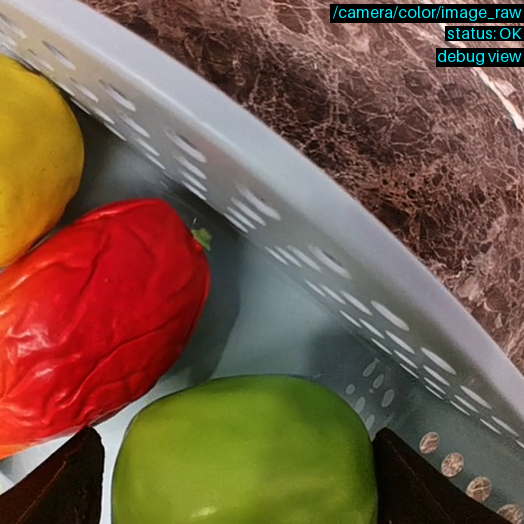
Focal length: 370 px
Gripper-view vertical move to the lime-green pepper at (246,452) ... up
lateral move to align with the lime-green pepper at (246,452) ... right 0.2 centimetres
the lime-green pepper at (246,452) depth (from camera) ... 7.1 centimetres
